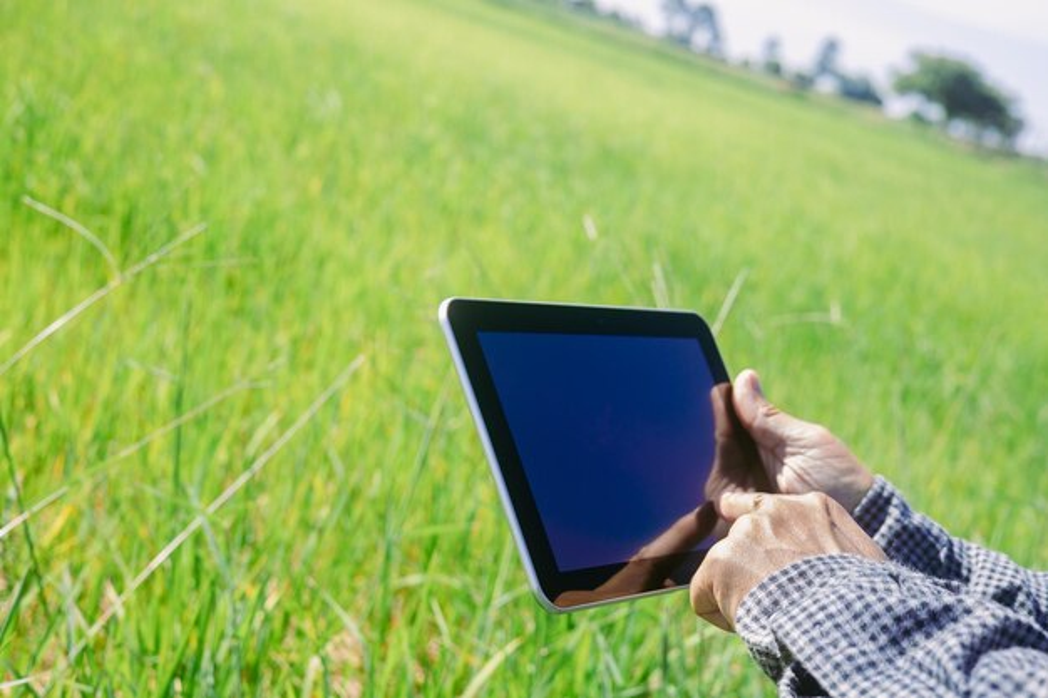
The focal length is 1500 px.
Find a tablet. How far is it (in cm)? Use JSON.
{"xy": [601, 439], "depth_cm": 89.6}
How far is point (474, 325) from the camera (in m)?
0.848
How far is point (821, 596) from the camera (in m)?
0.762
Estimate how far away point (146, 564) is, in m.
1.016
